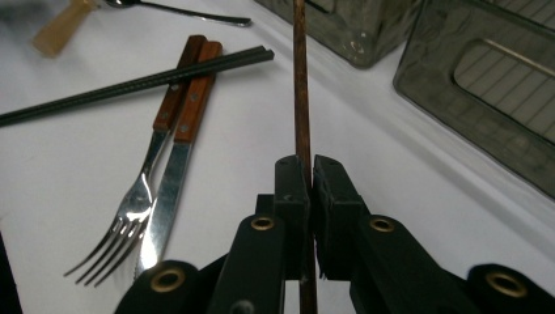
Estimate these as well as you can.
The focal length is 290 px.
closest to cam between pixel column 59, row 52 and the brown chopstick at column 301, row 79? The brown chopstick at column 301, row 79.
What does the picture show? A black gripper holds a thin brown stick over a white surface, with a wooden-handled fork and knife, dark chopsticks and grey translucent bins nearby.
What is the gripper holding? The gripper is holding a thin brown stick that looks like a chopstick.
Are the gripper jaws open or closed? Closed around a thin stick
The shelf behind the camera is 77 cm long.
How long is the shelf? The shelf is 77 cm long.
